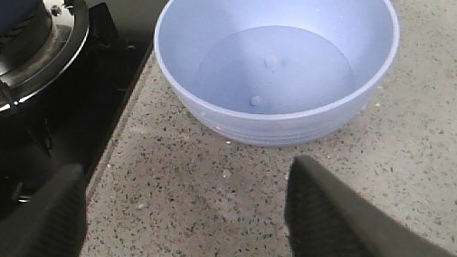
Query: The bowl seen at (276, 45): how far in front of the fingers, along the direction the hand points?
a) 821mm
b) 231mm
c) 436mm
Result: b
Query: Follow the gripper's pointing line: does it get within 30mm of the bowl?
a) No
b) Yes
Result: a
